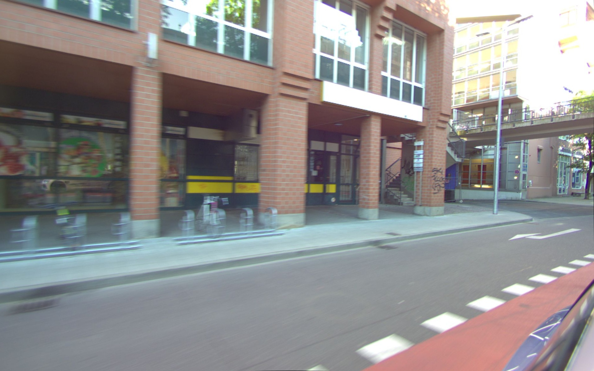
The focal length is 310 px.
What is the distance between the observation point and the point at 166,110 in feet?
35.4

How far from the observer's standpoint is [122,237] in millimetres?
6768

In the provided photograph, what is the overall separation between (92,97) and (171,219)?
4.48 meters

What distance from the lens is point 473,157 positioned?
104ft

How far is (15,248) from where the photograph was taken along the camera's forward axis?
572 cm

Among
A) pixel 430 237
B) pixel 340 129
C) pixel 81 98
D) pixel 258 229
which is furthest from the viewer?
pixel 340 129

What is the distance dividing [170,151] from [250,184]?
11.8 feet

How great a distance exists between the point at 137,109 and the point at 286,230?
454 cm

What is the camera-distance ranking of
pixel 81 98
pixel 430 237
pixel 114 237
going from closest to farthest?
pixel 114 237 → pixel 430 237 → pixel 81 98

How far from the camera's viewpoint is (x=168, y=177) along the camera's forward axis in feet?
37.4

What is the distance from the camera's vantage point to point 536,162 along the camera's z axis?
29.3m

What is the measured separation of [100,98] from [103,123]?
75 centimetres

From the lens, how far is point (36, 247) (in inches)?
214

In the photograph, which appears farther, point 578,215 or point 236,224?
point 578,215

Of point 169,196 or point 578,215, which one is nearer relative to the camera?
point 169,196

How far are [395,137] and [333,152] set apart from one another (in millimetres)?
4735

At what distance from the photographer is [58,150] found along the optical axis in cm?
911

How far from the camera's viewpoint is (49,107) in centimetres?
899

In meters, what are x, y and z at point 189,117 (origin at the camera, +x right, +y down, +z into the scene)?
(-3.78, -2.27, 11.20)

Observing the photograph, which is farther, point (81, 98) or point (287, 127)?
point (81, 98)

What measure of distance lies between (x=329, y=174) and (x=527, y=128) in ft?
48.1

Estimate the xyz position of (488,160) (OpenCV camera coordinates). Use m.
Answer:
(22.04, -2.29, 34.72)

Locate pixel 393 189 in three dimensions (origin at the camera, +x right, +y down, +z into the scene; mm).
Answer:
(5567, 435, 17085)
